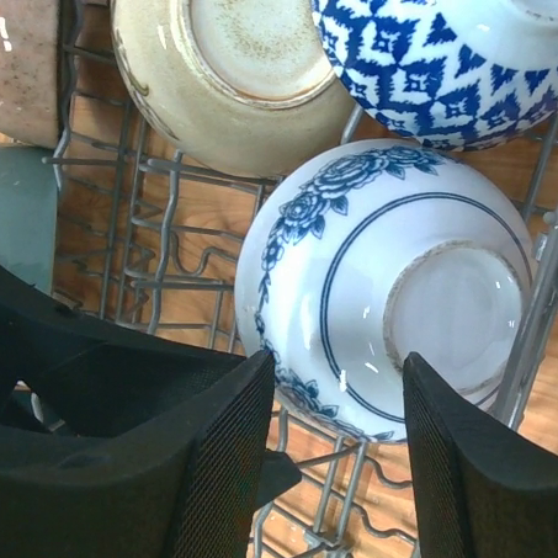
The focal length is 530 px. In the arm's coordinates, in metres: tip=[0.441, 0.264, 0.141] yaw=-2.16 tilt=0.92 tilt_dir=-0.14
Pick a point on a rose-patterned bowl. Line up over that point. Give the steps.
Rose-patterned bowl: at (387, 264)
Where the gripper would land: (362, 354)
Offset right in the image: about 0.007 m
Offset up in the image: about 0.027 m
Image right, in the arm's axes = (cos(yaw), sin(yaw)) = (cos(-2.16), sin(-2.16)) = (-0.556, -0.831)
Image up, in the arm's axes = (-sin(yaw), cos(yaw)) = (0.831, -0.556)
Move = offset right * image right + offset up * image up = 0.007 * (-0.556, -0.831) + 0.027 * (0.831, -0.556) = (0.019, -0.021) m
Target = tip + move = (0.441, 0.264) + (0.019, -0.021) = (0.460, 0.243) m
Distance to move = sqrt(0.019^2 + (-0.021)^2) = 0.028 m
Lined up already (within 0.02 m)? 0.028 >= 0.02, so no
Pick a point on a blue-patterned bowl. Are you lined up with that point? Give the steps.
Blue-patterned bowl: at (460, 68)
Where the gripper would land: (362, 354)
Offset right in the image: about 0.025 m
Offset up in the image: about 0.085 m
Image right, in the arm's axes = (cos(yaw), sin(yaw)) = (cos(-2.16), sin(-2.16)) = (-0.556, -0.831)
Image up, in the arm's axes = (-sin(yaw), cos(yaw)) = (0.831, -0.556)
Move = offset right * image right + offset up * image up = 0.025 * (-0.556, -0.831) + 0.085 * (0.831, -0.556) = (0.057, -0.068) m
Target = tip + move = (0.441, 0.264) + (0.057, -0.068) = (0.498, 0.196) m
Distance to move = sqrt(0.057^2 + (-0.068)^2) = 0.089 m
Lined up (within 0.02 m)? 0.089 >= 0.02, so no
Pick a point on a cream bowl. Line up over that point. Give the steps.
Cream bowl: at (242, 97)
Where the gripper would land: (362, 354)
Offset right in the image: about -0.048 m
Offset up in the image: about 0.083 m
Image right, in the arm's axes = (cos(yaw), sin(yaw)) = (cos(-2.16), sin(-2.16)) = (-0.556, -0.831)
Image up, in the arm's axes = (-sin(yaw), cos(yaw)) = (0.831, -0.556)
Move = offset right * image right + offset up * image up = -0.048 * (-0.556, -0.831) + 0.083 * (0.831, -0.556) = (0.096, -0.006) m
Target = tip + move = (0.441, 0.264) + (0.096, -0.006) = (0.537, 0.258) m
Distance to move = sqrt(0.096^2 + (-0.006)^2) = 0.096 m
Lined up already (within 0.02 m)? 0.096 >= 0.02, so no
